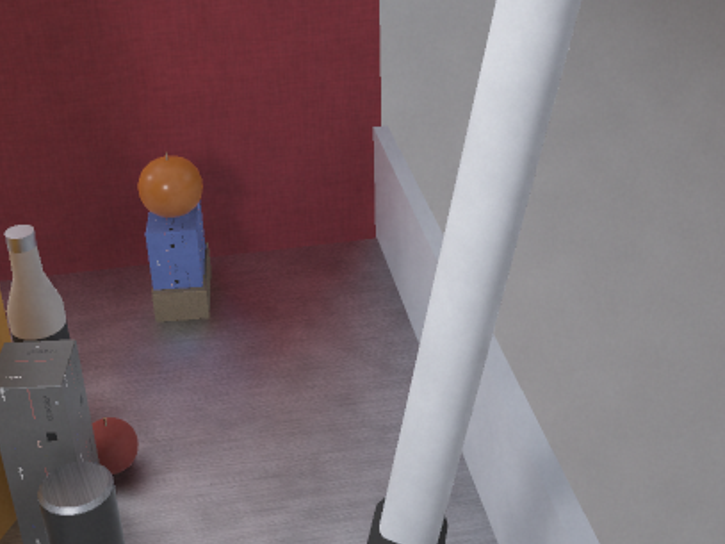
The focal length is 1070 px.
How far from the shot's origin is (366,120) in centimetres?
149.2

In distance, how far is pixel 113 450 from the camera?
1094 mm

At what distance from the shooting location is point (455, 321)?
63.7 centimetres

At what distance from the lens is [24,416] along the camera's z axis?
0.945m

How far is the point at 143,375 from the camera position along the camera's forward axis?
1.269 m

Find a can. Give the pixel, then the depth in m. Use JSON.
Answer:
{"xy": [84, 534], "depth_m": 0.927}
